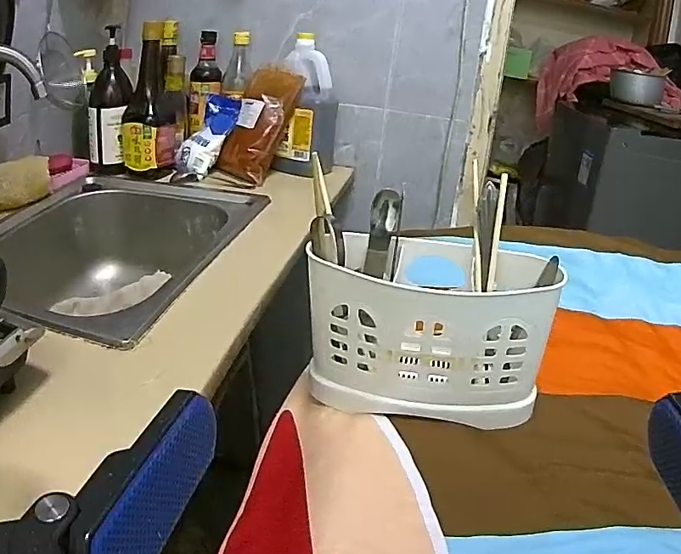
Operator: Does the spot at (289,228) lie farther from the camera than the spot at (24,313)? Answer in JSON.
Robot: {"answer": true}
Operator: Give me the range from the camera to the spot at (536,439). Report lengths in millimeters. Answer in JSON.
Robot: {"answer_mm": 376}
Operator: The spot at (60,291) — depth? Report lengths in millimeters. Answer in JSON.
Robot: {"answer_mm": 747}
